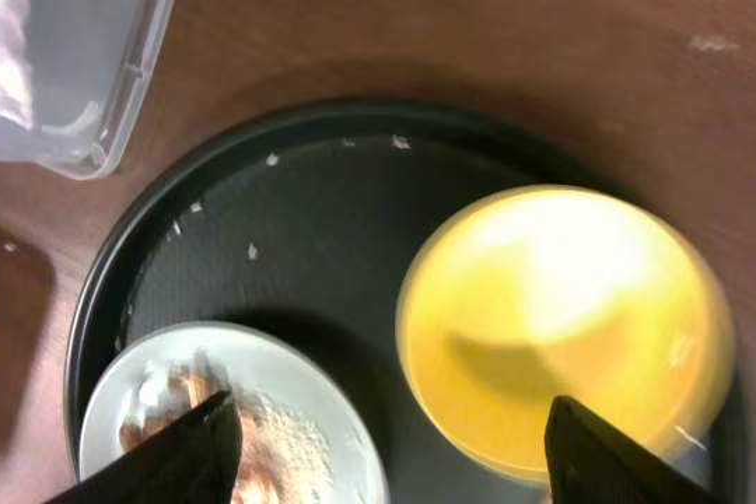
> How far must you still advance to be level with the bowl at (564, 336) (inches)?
roughly 4.4 in
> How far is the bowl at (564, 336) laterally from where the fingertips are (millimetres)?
87 mm to the right
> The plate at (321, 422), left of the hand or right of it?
left
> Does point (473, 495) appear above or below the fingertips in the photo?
below
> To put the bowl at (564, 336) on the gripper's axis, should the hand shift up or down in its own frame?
down
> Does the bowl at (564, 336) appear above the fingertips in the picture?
yes
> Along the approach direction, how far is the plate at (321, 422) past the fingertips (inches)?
roughly 4.6 in
